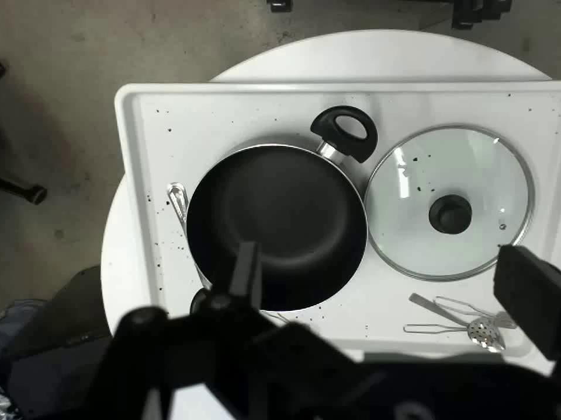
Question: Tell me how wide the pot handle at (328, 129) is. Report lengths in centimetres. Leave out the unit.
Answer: 5.7

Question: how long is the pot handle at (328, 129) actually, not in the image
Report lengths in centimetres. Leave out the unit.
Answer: 8.1

